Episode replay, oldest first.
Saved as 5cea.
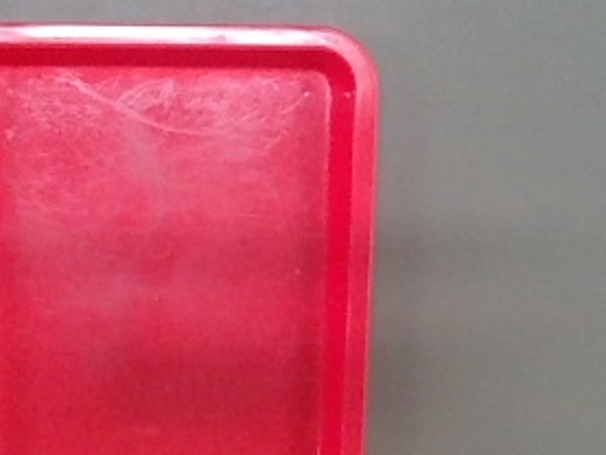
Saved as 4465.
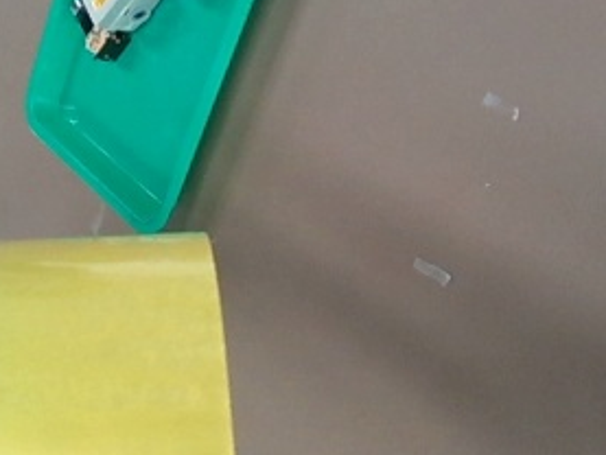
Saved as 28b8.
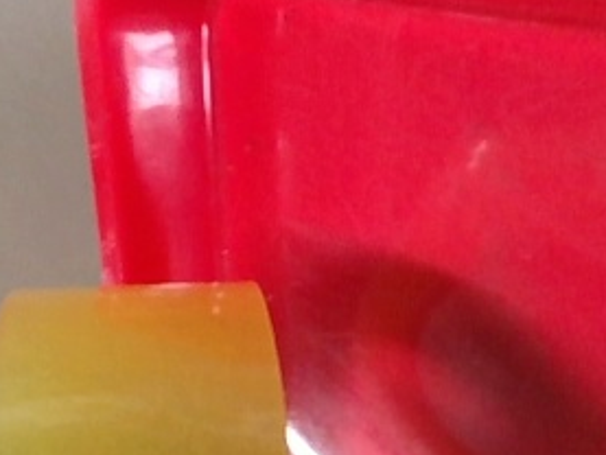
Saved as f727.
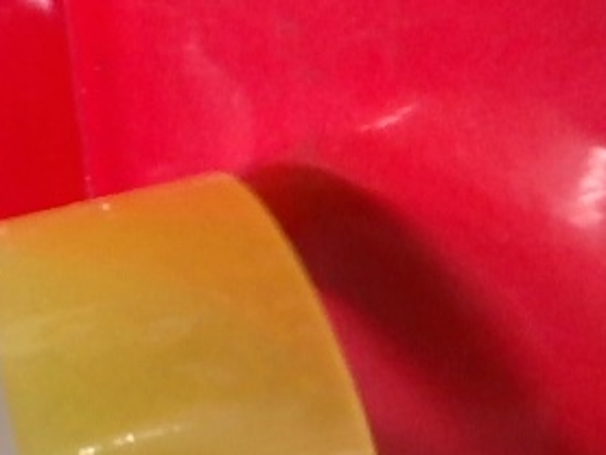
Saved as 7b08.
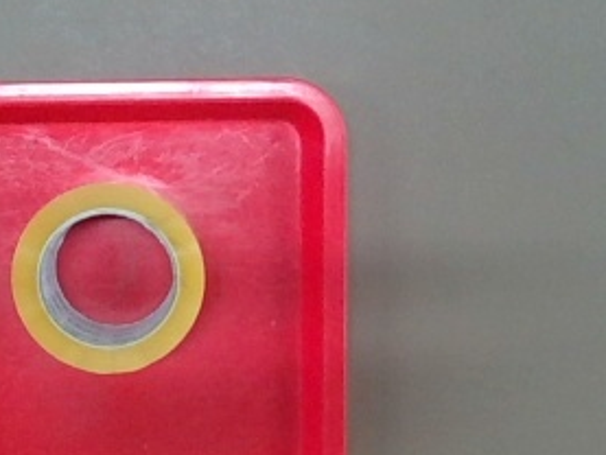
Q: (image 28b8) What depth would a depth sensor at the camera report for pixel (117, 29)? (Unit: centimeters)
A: 21.2 cm.
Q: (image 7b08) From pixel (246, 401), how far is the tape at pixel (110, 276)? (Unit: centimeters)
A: 12.0 cm.
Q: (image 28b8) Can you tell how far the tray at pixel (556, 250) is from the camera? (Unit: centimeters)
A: 16.0 cm.
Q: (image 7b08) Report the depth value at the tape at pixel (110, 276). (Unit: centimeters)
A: 53.0 cm.
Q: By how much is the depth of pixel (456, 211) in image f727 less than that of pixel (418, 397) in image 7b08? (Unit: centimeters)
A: 41.8 cm.
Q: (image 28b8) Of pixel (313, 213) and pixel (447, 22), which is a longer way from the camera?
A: Pixel (313, 213).
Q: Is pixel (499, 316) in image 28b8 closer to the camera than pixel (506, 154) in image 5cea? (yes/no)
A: Yes.
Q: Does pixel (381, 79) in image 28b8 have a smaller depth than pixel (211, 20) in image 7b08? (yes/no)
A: Yes.
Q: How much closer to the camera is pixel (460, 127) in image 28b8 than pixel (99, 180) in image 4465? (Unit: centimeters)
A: 66.0 cm.
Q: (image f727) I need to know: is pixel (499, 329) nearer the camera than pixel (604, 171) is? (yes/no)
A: No.
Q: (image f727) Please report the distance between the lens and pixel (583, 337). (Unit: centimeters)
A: 13.6 cm.
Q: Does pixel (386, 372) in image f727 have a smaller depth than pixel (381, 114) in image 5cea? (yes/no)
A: Yes.
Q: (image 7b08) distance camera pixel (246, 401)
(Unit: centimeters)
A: 55.1 cm.
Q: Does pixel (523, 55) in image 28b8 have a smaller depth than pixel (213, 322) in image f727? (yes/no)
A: No.
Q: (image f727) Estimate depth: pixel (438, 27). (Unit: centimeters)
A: 13.7 cm.
